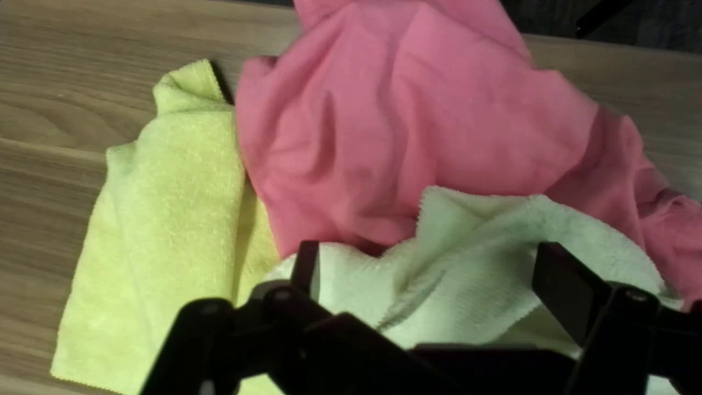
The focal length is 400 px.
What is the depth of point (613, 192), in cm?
20.6
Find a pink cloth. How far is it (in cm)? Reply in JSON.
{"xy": [403, 103], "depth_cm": 20.7}
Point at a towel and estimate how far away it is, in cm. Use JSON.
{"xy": [179, 247], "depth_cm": 21.8}
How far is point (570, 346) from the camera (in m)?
0.162
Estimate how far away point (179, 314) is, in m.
0.106
